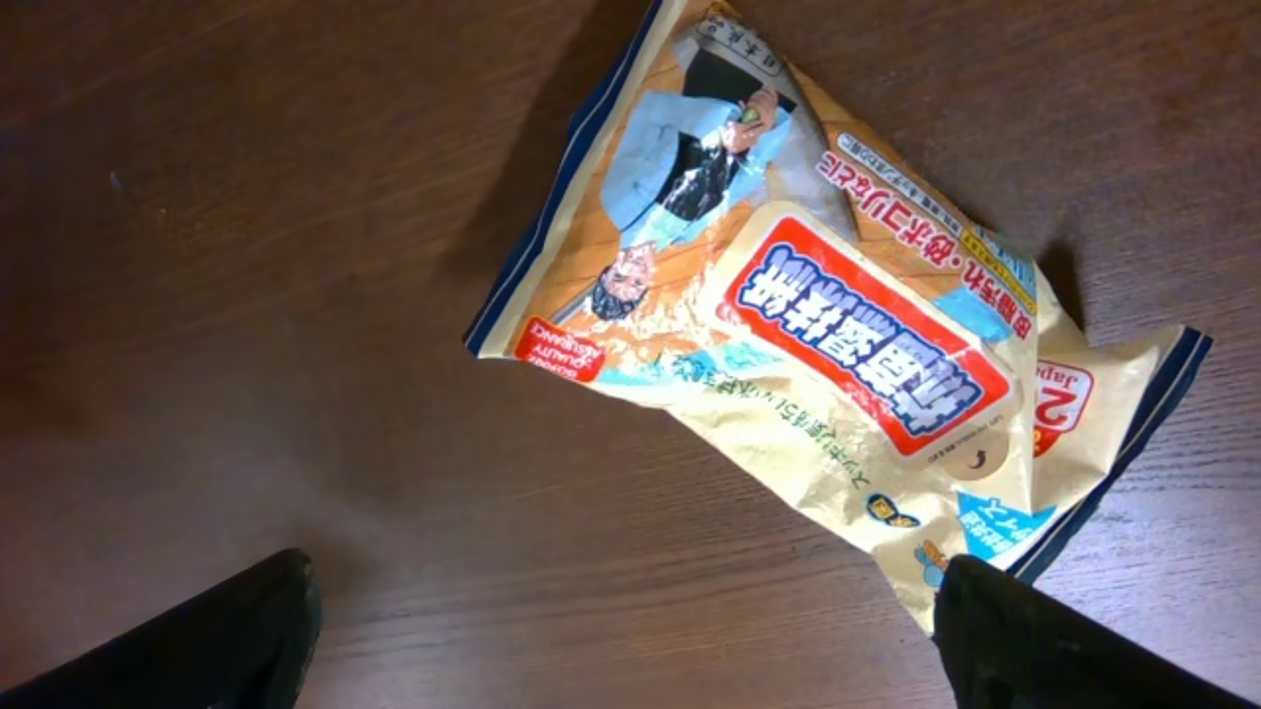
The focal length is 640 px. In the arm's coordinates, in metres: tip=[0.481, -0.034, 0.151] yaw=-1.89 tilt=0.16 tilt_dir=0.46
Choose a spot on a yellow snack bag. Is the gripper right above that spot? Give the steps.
Yellow snack bag: pixel (828, 335)
Where the gripper would land: (666, 354)
Gap right in the picture ≈ 0.047 m
Gap up in the picture ≈ 0.010 m
Picture right, in the arm's axes = (cos(yaw), sin(yaw)) = (cos(-1.89), sin(-1.89)) = (-0.314, -0.949)
Picture up, in the arm's axes = (-sin(yaw), cos(yaw)) = (0.949, -0.314)
Move = gap right × picture right + gap up × picture up = 0.047 × (-0.314, -0.949) + 0.010 × (0.949, -0.314) = (-0.005, -0.048) m
New position = tip + move = (0.481, -0.034) + (-0.005, -0.048) = (0.476, -0.082) m
Distance to move = √((-0.005)² + (-0.048)²) = 0.048 m
Lined up (within 0.02 m)? 0.048 ≥ 0.02, so no
